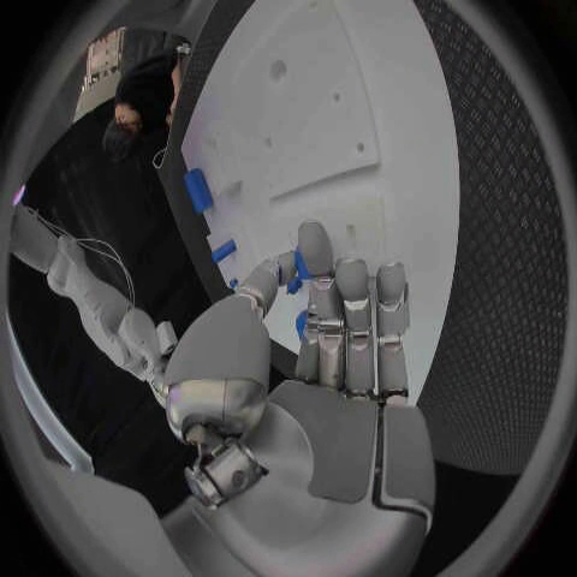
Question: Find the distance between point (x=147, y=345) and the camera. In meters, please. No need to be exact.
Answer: 0.25

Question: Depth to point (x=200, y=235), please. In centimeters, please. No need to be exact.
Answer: 37

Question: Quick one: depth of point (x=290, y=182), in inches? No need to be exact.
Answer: 5

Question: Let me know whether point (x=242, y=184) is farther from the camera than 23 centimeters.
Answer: No.

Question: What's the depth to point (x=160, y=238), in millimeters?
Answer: 506

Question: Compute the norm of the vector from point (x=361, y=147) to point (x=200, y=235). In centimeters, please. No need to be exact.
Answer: 40

